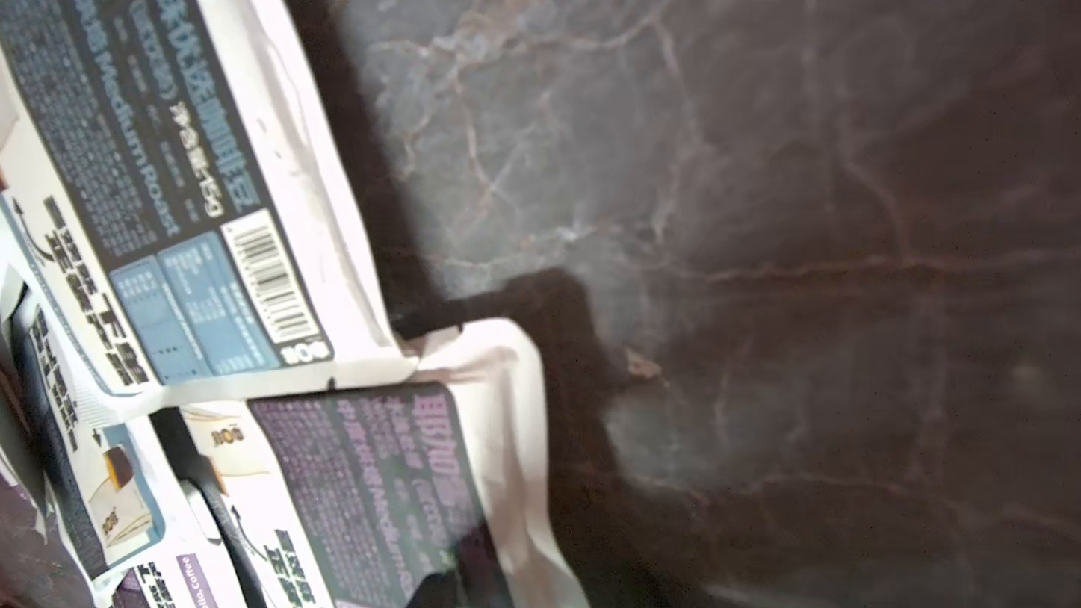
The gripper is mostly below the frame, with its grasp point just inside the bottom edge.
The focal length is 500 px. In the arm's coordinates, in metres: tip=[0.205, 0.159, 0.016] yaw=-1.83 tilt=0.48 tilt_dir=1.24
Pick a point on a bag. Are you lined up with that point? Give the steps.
Bag: at (101, 54)
Going straight down, the gripper lands at: (532, 603)
Error right in the picture ≈ -0.082 m
Error up in the picture ≈ 0.088 m
Picture right, in the arm's axes = (cos(yaw), sin(yaw)) = (cos(-1.83), sin(-1.83)) = (-0.256, -0.967)
Picture up, in the arm's axes = (-sin(yaw), cos(yaw)) = (0.967, -0.256)
Move = error right * picture right + error up * picture up = -0.082 * (-0.256, -0.967) + 0.088 * (0.967, -0.256) = (0.106, 0.057) m
Target = tip + move = (0.205, 0.159) + (0.106, 0.057) = (0.311, 0.216) m
Distance to move = sqrt(0.106^2 + 0.057^2) = 0.120 m
Lined up (within 0.02 m)? 0.120 >= 0.02, so no
